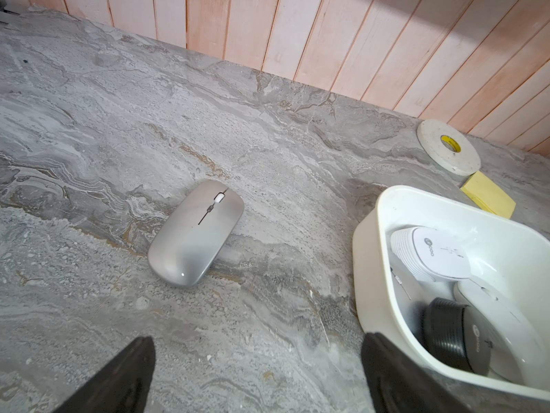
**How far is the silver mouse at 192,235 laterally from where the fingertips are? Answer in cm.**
6 cm to the left

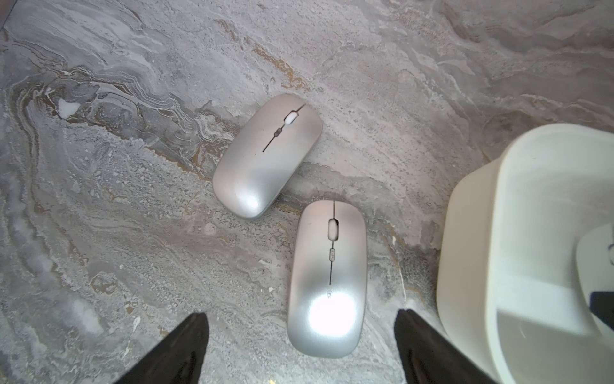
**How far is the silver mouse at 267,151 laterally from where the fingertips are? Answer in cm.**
3 cm to the left

